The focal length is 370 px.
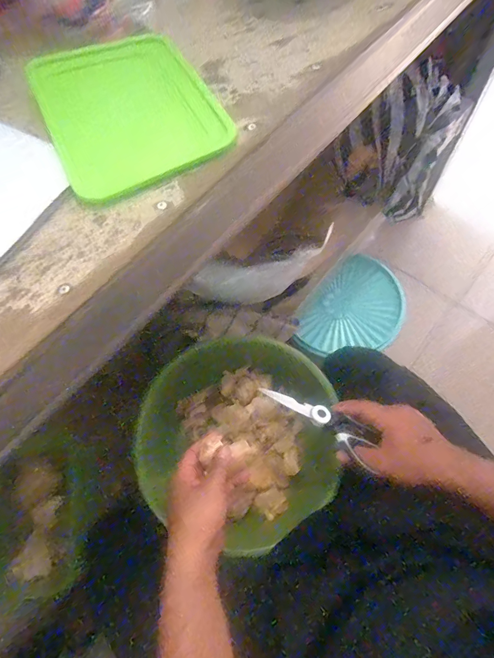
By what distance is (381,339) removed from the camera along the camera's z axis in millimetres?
860

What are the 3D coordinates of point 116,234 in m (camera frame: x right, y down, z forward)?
(-0.106, -0.077, 0.303)

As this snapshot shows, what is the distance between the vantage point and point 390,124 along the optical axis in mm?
753

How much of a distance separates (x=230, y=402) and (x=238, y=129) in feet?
1.42

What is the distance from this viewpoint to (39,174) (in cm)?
33.3

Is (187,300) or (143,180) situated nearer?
(143,180)

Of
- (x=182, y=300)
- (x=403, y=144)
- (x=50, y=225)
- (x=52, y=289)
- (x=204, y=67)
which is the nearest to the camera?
(x=52, y=289)

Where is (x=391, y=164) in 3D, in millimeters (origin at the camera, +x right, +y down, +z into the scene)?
(313, -356, 802)

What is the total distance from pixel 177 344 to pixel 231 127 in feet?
1.23

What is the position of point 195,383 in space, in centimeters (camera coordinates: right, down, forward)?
(-8.9, 9.3, 63.8)

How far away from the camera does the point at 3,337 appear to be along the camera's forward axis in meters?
0.27

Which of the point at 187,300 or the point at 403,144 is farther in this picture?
the point at 403,144

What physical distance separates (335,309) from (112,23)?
67.8 cm

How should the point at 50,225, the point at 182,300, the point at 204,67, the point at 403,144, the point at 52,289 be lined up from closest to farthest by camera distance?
the point at 52,289 < the point at 50,225 < the point at 204,67 < the point at 182,300 < the point at 403,144

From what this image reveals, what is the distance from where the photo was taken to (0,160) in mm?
340

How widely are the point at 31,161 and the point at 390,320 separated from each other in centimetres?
77.0

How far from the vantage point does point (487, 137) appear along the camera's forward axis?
3.395 feet

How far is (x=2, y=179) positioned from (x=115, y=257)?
14.1 centimetres

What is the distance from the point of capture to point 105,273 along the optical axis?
294mm

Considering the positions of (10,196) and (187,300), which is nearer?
(10,196)

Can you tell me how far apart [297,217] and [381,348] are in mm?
413

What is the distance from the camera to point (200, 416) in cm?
63.1

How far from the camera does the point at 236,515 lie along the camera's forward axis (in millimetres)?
558
